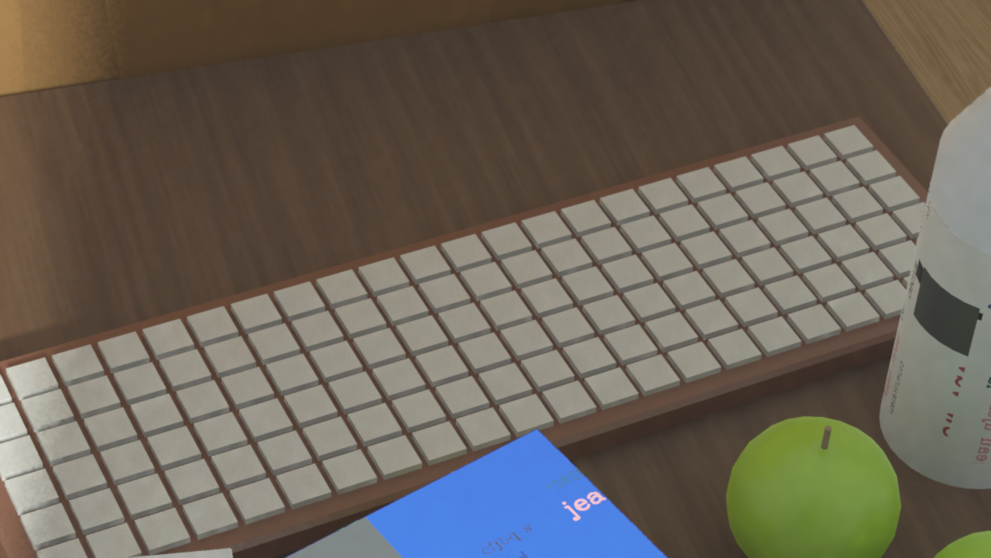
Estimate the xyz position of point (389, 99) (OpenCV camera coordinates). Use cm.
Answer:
(-4.9, -8.3, 114.9)

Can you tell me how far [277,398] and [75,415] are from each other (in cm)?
7.9

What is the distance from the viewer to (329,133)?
44.45 inches

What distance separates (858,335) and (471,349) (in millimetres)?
161

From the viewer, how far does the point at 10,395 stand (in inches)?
38.57

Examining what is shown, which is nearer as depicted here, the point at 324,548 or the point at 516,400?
the point at 324,548

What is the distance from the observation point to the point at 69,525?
3.046 feet

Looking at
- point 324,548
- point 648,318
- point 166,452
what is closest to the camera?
point 324,548

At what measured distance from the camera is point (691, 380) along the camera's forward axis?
1.005 meters

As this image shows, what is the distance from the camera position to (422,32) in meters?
1.192

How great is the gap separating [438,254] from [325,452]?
0.123 meters

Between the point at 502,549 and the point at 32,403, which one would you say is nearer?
the point at 502,549

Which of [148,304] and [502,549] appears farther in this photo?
[148,304]

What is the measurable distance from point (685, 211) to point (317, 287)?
16.5cm

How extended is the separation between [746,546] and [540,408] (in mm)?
107

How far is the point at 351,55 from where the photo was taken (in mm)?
1172

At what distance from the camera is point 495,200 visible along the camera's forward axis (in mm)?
1101

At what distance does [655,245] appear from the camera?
1.061 meters

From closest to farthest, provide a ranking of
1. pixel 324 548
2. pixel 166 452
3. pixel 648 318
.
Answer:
pixel 324 548, pixel 166 452, pixel 648 318

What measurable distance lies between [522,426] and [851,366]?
0.487 feet

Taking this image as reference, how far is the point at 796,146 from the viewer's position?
43.80 inches

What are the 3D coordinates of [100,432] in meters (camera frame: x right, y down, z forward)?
(-0.153, 0.059, 0.964)

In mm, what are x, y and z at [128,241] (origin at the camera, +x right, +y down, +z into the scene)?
(-157, -16, 1069)
